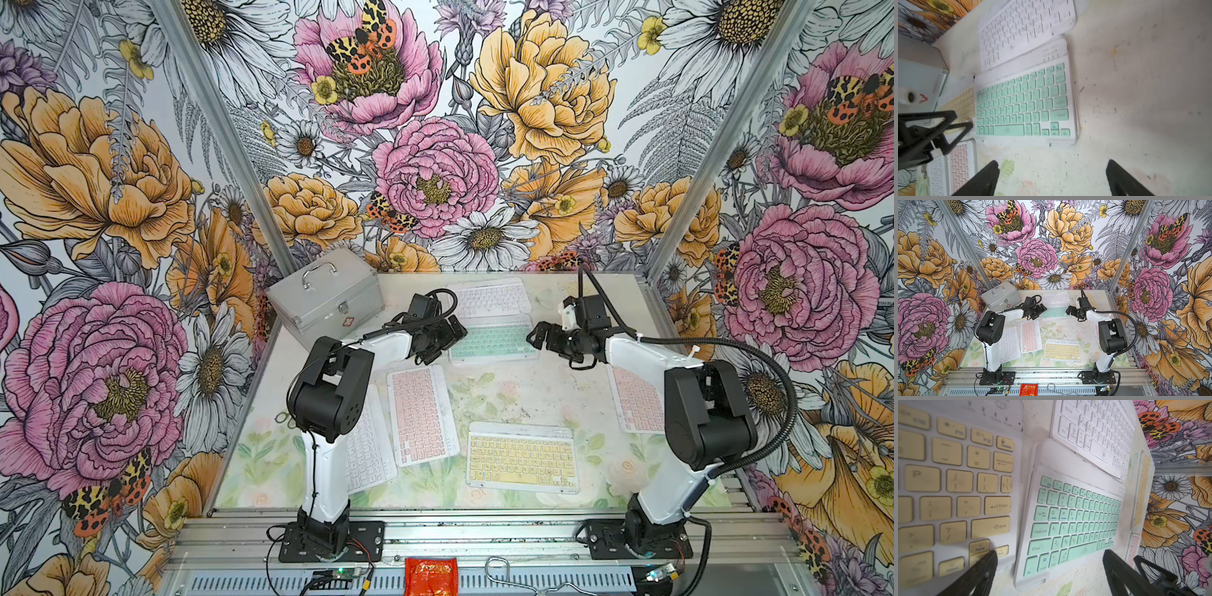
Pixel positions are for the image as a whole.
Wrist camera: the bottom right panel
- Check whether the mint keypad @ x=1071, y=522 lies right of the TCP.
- yep
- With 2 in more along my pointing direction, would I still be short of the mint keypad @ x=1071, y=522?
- yep
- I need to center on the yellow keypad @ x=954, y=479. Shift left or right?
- left
